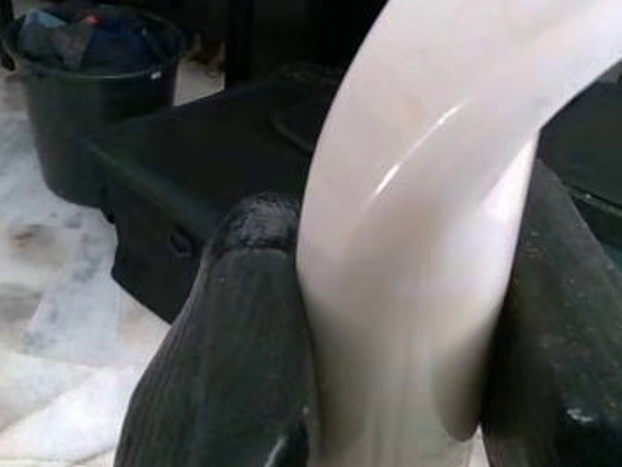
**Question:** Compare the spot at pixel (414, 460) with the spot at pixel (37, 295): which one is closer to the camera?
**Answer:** The spot at pixel (414, 460) is nearer the lens.

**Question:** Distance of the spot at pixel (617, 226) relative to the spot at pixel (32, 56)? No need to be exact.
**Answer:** Roughly 88 cm in a straight line.

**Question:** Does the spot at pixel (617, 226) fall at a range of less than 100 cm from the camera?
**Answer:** yes

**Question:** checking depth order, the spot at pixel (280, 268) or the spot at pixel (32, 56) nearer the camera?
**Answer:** The closer one is the spot at pixel (280, 268).

